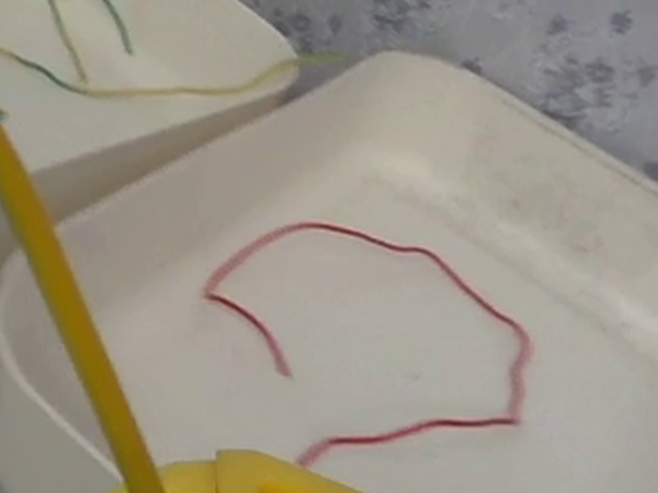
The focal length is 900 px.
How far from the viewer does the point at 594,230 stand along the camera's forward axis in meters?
0.541

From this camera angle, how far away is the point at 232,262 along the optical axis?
1.461ft

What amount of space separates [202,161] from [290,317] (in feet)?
0.312

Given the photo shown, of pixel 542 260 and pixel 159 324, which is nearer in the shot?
pixel 159 324

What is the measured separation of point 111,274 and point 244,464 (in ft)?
0.948

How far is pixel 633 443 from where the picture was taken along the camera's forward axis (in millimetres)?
465

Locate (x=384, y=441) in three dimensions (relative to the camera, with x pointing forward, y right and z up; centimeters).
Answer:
(40.3, 2.2, -8.3)

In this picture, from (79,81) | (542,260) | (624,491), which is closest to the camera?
(624,491)

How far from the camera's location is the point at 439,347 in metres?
0.462

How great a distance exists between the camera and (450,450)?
0.414 m

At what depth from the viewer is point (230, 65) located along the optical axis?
1.652 feet

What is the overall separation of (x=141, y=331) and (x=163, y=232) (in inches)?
1.76

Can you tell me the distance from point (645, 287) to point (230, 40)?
27.4 cm

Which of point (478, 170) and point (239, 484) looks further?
point (478, 170)

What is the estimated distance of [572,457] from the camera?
0.442 metres

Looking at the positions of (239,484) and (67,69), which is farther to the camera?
(67,69)

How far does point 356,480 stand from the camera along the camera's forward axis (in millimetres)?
382

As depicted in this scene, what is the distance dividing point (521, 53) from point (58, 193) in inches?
11.69

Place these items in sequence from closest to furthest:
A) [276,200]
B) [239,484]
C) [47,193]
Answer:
1. [239,484]
2. [47,193]
3. [276,200]

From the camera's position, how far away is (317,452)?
0.384m

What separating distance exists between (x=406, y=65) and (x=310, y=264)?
0.139m

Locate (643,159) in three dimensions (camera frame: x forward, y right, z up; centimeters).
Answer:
(52.8, 17.5, 5.0)

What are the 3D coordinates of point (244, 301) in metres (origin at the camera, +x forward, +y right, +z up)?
(0.432, -0.041, -0.026)
